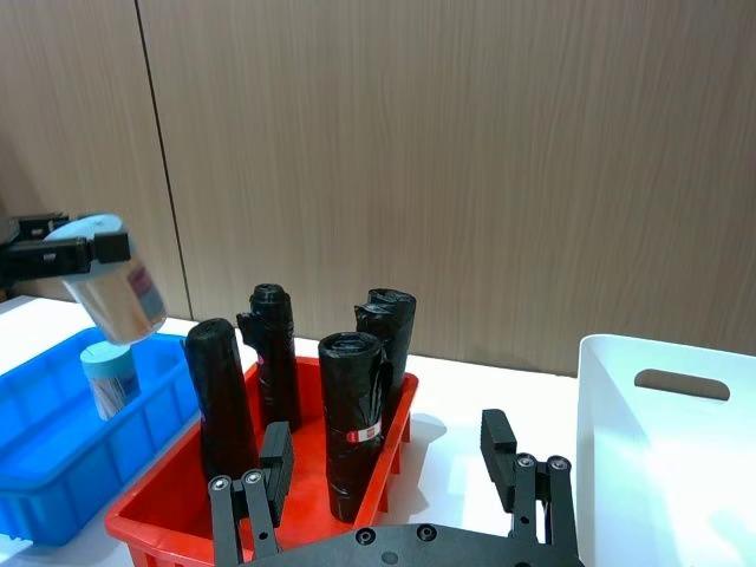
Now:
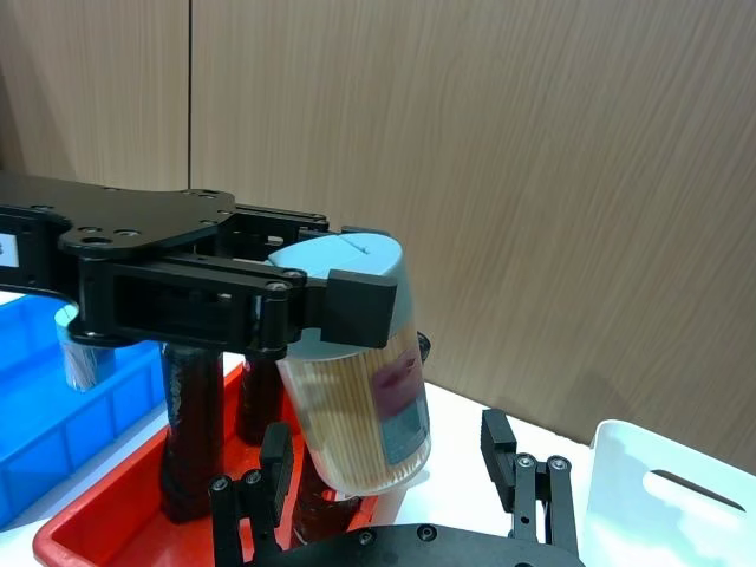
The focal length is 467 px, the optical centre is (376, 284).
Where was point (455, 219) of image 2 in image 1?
[418, 199]
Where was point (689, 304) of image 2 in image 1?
[638, 222]
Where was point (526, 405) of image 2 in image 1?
[523, 355]
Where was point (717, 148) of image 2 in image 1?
[621, 82]
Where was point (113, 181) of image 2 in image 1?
hidden
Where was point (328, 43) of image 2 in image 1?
[274, 72]
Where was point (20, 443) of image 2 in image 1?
[73, 456]
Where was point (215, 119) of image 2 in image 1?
[188, 163]
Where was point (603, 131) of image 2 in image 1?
[524, 91]
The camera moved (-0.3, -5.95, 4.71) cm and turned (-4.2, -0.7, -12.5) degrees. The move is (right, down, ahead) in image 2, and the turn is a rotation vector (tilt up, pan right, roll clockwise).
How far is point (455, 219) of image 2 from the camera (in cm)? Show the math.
In image 1: (418, 199)
Lens distortion: small
Corrected for the turn = (418, 199) rotated by (4.2, 0.7, 12.5) degrees = (446, 175)
Parallax in y = 175 - 219 = -44 px
Pixels from centre = 175 - 284 = -109 px
Depth = (focal length * move down - pixels from centre * move ahead) / parallax = (467 * (-5.95) - (-109) * 4.71) / (-44) = (-2778.65 - (-513.39)) / (-44) = -2265.26 / (-44) = 51.5 cm
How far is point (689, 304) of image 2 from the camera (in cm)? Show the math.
In image 1: (638, 222)
Lens distortion: small
Corrected for the turn = (638, 222) rotated by (4.2, 0.7, 12.5) degrees = (659, 247)
Parallax in y = 247 - 304 = -57 px
Pixels from centre = 247 - 284 = -37 px
Depth = (focal length * move down - pixels from centre * move ahead) / parallax = (467 * (-5.95) - (-37) * 4.71) / (-57) = (-2778.65 - (-174.27)) / (-57) = -2604.38 / (-57) = 45.7 cm
